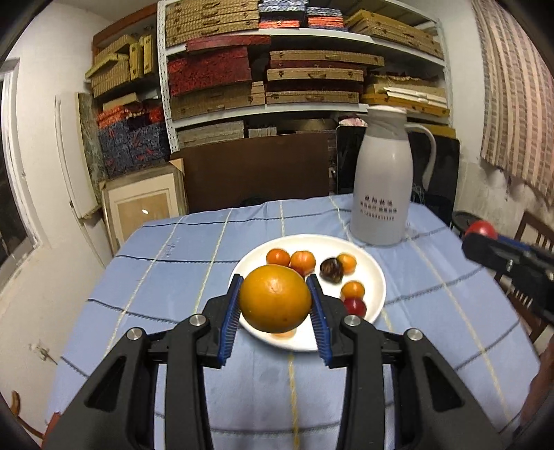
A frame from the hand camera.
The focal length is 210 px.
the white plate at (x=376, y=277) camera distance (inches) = 12.9
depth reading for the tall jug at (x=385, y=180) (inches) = 14.7
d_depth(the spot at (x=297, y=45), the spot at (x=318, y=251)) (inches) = 19.8
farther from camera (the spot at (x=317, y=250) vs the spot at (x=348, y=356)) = spot at (x=317, y=250)
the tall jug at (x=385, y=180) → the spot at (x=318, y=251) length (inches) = 7.9
